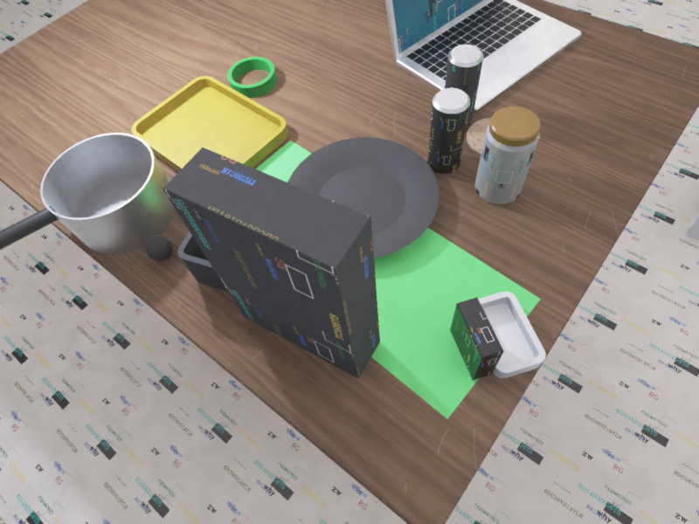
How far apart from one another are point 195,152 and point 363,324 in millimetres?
510

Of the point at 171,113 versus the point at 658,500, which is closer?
the point at 171,113

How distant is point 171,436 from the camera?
1.211m

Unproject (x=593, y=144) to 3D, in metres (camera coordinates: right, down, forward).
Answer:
(0.402, -0.194, 0.795)

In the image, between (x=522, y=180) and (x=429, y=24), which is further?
(x=429, y=24)

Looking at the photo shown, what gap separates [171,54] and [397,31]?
0.480 m

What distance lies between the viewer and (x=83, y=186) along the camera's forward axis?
801 millimetres

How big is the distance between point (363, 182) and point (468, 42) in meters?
0.396

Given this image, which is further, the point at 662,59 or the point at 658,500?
the point at 658,500

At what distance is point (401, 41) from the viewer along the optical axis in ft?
2.997

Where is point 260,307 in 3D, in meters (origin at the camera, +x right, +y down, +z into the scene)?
(-0.109, 0.057, 0.596)

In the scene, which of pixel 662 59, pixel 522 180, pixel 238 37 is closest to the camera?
pixel 522 180

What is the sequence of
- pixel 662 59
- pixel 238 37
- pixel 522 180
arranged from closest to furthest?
pixel 522 180, pixel 662 59, pixel 238 37

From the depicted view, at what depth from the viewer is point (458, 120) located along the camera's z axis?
0.689 m

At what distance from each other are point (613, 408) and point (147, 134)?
119.8 centimetres

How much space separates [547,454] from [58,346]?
1322 mm

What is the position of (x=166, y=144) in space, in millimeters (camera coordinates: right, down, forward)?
(-331, -213, 874)

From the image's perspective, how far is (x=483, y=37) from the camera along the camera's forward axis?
944 mm

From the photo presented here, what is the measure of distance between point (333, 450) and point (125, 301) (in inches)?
42.09

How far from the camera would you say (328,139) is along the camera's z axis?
0.851 m

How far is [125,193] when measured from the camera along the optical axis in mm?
819

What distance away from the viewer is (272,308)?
1.876 ft

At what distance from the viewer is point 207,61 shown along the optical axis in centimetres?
99.7
